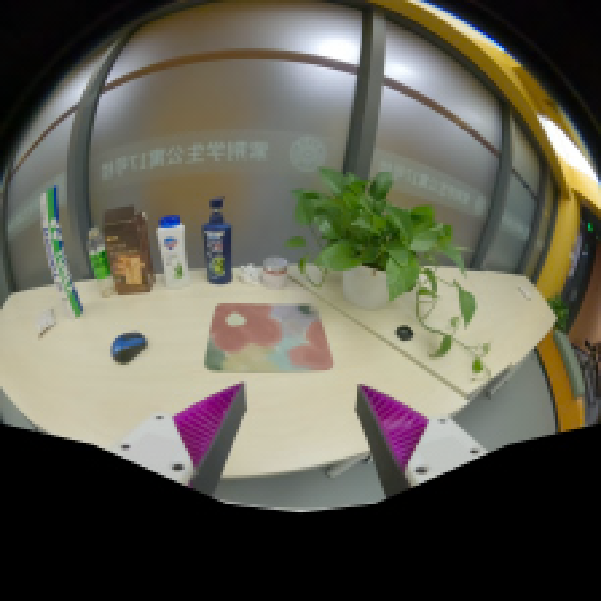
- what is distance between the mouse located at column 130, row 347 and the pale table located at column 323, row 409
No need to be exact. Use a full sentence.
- The vector from the mouse located at column 130, row 347 to the pale table located at column 323, row 409 has a length of 40 cm.
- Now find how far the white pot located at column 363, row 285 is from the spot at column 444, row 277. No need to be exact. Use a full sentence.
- The estimated distance from the white pot located at column 363, row 285 to the spot at column 444, row 277 is 58 cm.
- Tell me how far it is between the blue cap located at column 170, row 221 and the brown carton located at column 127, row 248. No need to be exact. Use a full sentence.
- The 3D distance between the blue cap located at column 170, row 221 and the brown carton located at column 127, row 248 comes to 14 cm.
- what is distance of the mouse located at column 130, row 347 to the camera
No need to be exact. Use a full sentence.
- The mouse located at column 130, row 347 sits 37 cm from the camera.
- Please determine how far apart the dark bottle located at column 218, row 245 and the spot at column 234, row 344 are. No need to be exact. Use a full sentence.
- The spot at column 234, row 344 lies at a distance from the dark bottle located at column 218, row 245 of about 26 cm.
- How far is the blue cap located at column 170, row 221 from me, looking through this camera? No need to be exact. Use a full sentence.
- The depth of the blue cap located at column 170, row 221 is 50 cm.
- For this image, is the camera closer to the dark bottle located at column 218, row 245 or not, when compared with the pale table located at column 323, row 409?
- no
